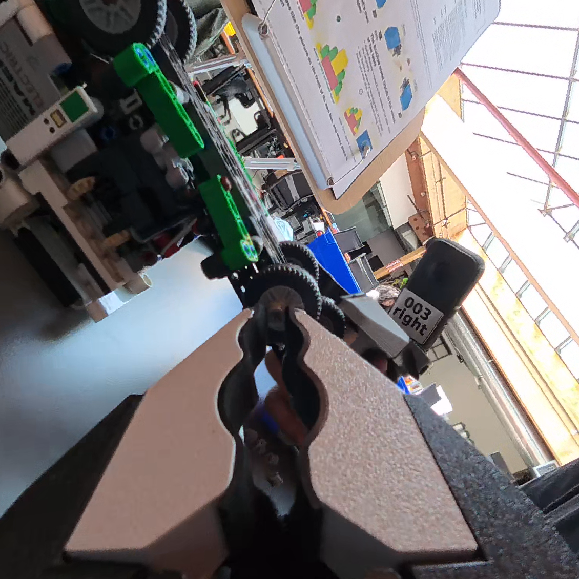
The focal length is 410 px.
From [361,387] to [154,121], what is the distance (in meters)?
0.110

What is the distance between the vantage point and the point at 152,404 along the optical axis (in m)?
0.089

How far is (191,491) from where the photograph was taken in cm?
6.7

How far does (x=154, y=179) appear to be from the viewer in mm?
147

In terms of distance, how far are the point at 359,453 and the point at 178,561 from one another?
38 mm

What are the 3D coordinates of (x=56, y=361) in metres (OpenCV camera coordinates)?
(-0.088, 0.030, 0.152)

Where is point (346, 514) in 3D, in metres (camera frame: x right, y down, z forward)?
(0.010, 0.038, 0.063)

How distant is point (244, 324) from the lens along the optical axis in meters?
0.123

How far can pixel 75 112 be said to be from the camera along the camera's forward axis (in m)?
0.138

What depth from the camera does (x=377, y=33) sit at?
598mm

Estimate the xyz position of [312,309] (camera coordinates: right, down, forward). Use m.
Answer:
(0.009, 0.011, 0.162)

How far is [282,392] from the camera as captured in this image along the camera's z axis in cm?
27.9

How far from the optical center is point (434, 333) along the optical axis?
1.068 feet

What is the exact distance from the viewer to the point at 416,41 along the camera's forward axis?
2.121ft
